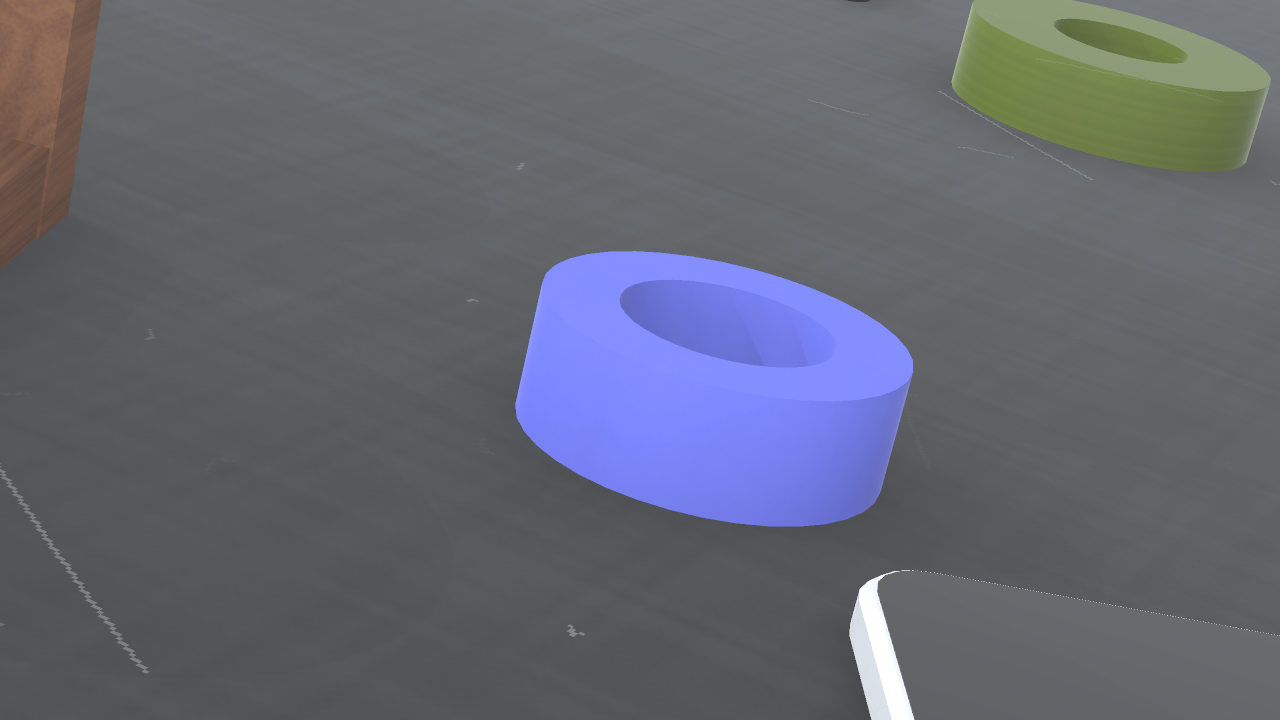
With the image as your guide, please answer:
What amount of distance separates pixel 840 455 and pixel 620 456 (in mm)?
30

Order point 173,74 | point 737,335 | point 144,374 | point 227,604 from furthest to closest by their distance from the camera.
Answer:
point 173,74 > point 737,335 > point 144,374 > point 227,604

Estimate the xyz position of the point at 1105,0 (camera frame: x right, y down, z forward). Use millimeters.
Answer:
(130, -101, 790)

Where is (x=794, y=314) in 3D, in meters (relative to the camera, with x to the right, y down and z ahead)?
(0.023, -0.007, 0.416)

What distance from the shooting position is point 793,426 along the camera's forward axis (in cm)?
38.2

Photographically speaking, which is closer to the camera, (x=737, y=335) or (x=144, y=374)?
(x=144, y=374)

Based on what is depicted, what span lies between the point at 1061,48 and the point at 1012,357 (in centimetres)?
16.6

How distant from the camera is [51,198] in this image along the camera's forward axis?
430 mm

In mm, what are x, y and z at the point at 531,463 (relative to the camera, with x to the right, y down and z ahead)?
(-15, 14, 390)

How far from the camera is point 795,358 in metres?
0.417

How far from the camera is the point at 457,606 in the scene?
1.125 feet

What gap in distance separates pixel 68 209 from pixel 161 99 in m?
0.071

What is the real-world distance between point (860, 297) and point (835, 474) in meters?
0.106

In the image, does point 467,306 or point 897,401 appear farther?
point 467,306

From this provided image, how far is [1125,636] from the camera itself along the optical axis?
14.10 inches

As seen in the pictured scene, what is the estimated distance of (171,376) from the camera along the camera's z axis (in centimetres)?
39.0

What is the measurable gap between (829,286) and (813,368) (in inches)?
3.96

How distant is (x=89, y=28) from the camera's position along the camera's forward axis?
1.402ft

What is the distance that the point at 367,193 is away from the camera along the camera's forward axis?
48.5 cm

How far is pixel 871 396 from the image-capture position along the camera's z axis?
38.8 cm

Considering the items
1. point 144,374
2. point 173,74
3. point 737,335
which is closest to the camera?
point 144,374

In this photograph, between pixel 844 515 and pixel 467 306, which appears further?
pixel 467 306
